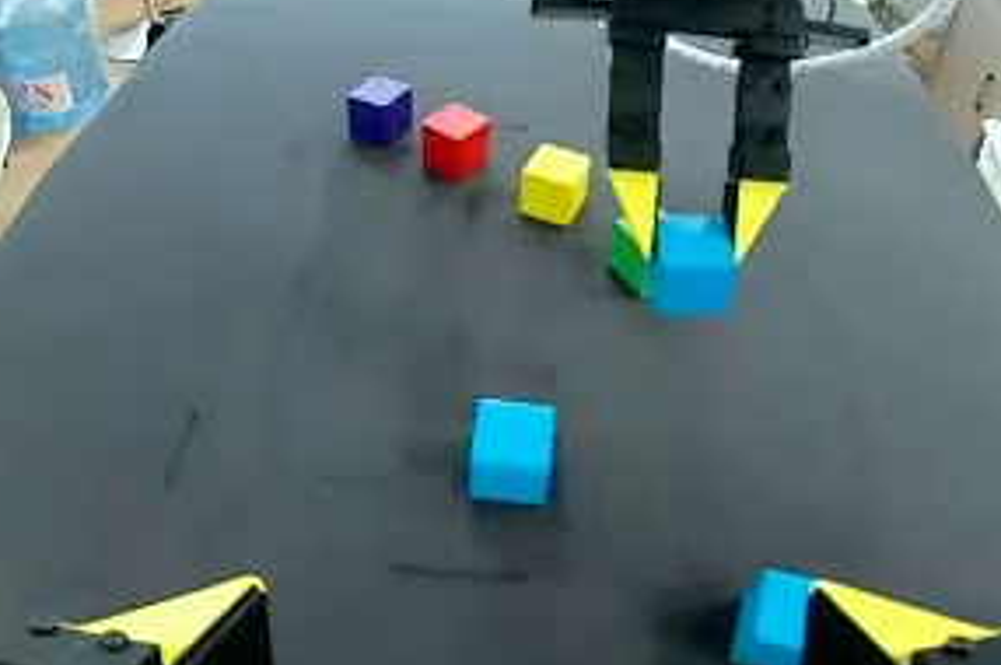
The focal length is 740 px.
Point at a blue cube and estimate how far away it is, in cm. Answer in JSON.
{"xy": [512, 446], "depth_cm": 28.1}
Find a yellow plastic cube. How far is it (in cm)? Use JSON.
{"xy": [558, 176], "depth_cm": 39.4}
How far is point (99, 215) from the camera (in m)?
0.396
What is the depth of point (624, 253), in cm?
37.8
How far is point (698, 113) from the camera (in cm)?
51.1
